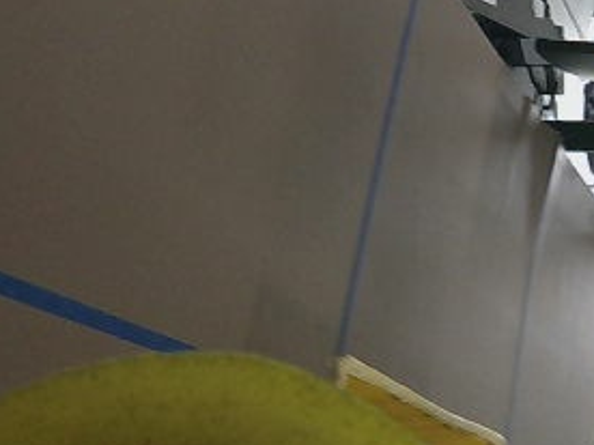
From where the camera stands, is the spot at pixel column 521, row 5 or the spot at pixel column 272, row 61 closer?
The spot at pixel column 272, row 61.
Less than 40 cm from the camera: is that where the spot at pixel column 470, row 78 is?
No.
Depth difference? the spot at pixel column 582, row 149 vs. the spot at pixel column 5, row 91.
About 66.3 cm.
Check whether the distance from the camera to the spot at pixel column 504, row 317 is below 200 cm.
Yes.
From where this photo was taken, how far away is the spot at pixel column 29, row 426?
About 11.9 cm.
